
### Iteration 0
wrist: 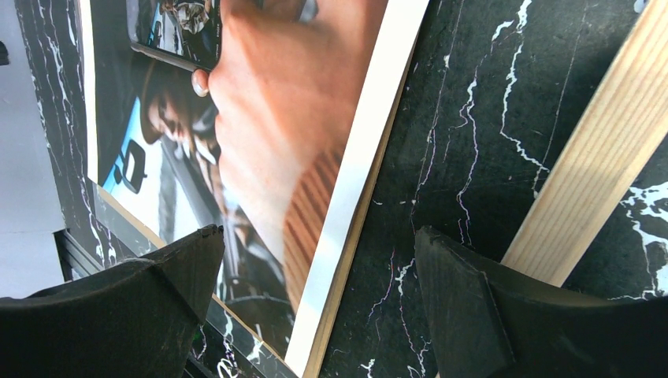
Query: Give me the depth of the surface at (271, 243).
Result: It's about 20.9 centimeters away.
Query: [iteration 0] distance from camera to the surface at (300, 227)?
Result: I'd estimate 19.0 centimeters.

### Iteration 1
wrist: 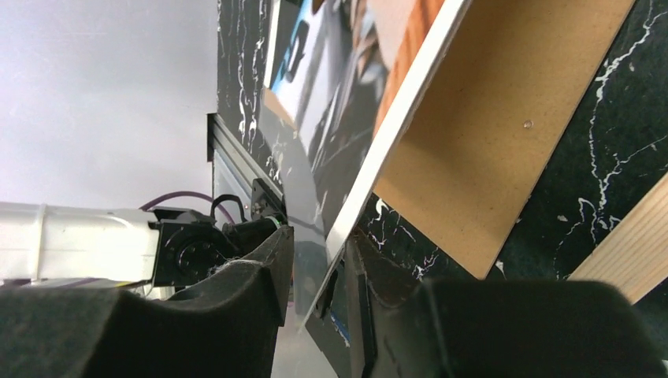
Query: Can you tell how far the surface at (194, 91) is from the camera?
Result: It's 56.2 centimeters away.
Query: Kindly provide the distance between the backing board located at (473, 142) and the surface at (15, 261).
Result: I get 33.6 centimeters.
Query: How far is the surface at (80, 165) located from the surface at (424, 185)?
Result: The distance is about 55.1 centimeters.

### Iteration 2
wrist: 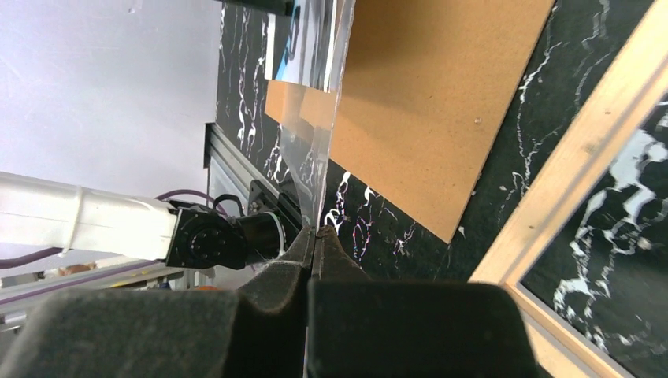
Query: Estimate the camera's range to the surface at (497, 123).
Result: Maybe 20.7 centimeters.

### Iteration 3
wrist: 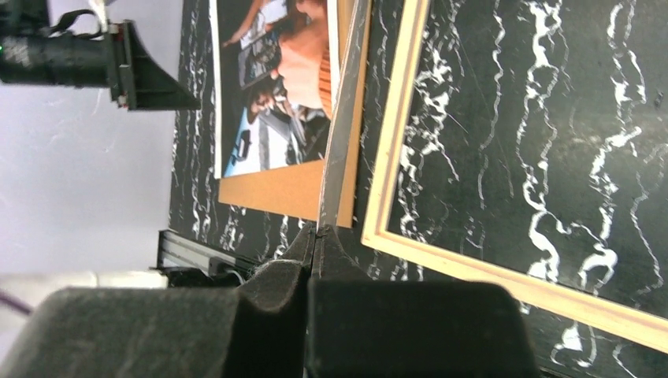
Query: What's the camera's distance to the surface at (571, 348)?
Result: Somewhere near 29.6 centimeters.
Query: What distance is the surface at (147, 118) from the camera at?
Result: Estimated at 72.4 centimeters.
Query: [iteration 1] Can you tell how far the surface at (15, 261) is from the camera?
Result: Estimated at 25.8 centimeters.
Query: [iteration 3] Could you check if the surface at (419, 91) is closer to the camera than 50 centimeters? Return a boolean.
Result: True

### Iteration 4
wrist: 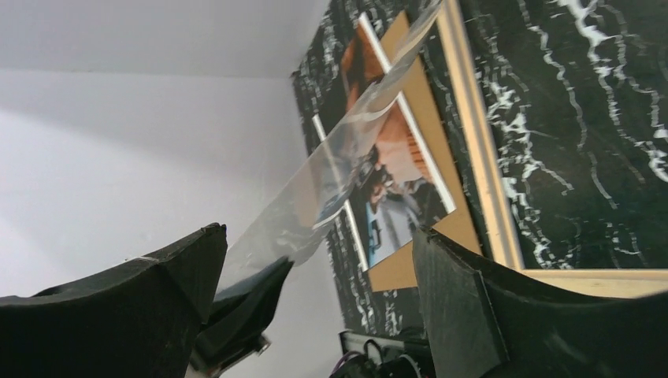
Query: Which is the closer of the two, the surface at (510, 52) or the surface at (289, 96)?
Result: Should be the surface at (510, 52).
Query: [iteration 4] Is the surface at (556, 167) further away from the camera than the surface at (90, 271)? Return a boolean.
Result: False
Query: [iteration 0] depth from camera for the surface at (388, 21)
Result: That's 13.1 centimeters.
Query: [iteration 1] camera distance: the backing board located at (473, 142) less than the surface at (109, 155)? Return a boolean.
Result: True
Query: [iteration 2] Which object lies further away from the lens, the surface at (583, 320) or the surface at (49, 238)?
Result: Looks like the surface at (49, 238).
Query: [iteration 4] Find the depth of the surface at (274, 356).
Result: 78.5 centimeters or so.
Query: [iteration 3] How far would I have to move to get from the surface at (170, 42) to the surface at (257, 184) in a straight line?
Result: The distance is about 43.4 centimeters.
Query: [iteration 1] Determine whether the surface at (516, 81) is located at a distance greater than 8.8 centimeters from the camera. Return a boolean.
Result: True
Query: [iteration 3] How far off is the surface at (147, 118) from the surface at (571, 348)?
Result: ~79.8 centimeters
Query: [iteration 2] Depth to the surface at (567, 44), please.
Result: Around 17.6 centimeters.
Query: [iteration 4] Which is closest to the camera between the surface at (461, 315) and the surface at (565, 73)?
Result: The surface at (461, 315) is closer.
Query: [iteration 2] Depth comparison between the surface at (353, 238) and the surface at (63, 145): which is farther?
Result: The surface at (63, 145) is deeper.
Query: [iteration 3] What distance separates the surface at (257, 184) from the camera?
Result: Approximately 56.2 centimeters.
